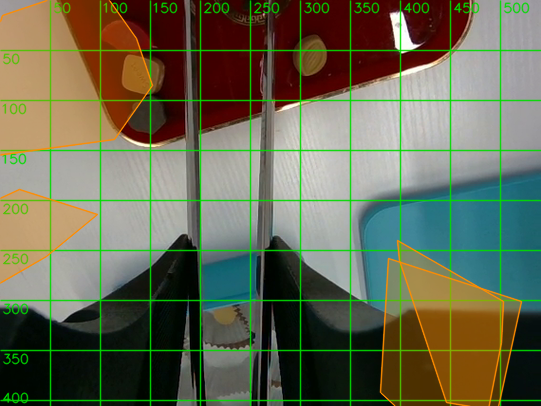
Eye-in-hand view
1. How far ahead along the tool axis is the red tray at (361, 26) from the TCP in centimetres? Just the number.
15.8
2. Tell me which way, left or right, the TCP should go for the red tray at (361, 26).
right
